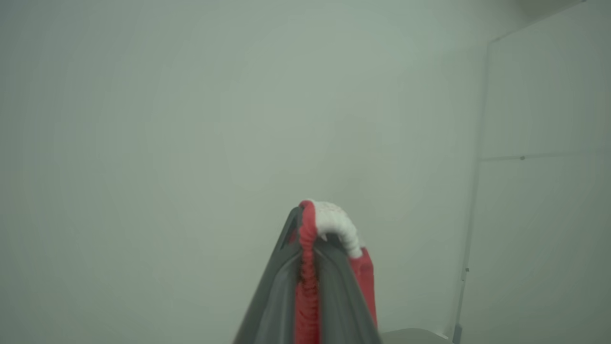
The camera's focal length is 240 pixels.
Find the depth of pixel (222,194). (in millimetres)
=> Pixel (222,194) appears at a camera distance of 666 millimetres.
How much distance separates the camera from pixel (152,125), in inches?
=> From the lens, pixel (152,125) is about 23 inches away.
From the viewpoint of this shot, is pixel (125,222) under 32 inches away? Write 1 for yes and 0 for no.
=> 1
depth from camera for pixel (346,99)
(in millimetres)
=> From the viewpoint of this photo, pixel (346,99) is 728 millimetres away.
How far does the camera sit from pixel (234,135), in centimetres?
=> Pixel (234,135) lies at roughly 67 centimetres from the camera.
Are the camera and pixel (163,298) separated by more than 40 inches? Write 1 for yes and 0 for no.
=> 0
